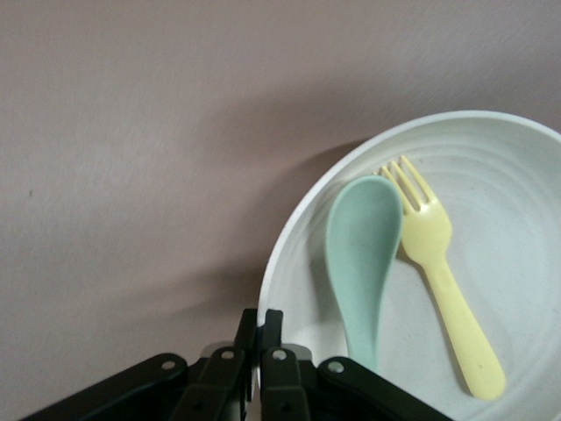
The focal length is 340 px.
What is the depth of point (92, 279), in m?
0.178
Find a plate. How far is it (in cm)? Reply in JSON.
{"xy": [489, 164], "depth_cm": 17.1}
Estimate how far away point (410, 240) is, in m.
0.180
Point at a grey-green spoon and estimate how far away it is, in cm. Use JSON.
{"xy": [363, 234], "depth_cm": 17.0}
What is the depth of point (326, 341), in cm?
18.3
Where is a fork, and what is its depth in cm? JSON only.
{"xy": [427, 225], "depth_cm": 17.7}
